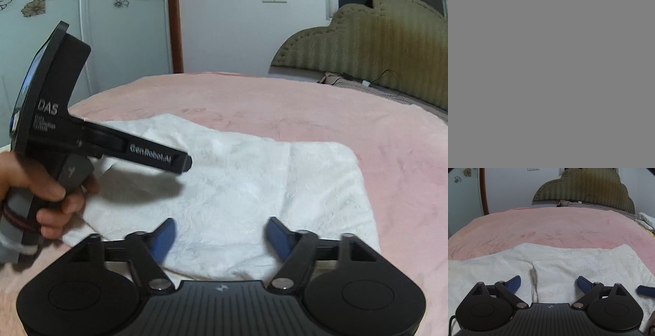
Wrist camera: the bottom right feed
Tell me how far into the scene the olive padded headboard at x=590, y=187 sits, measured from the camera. ~1113 mm
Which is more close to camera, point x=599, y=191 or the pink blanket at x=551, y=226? The pink blanket at x=551, y=226
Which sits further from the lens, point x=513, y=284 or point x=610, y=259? Point x=610, y=259
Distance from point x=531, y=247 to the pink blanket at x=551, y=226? ~180 mm
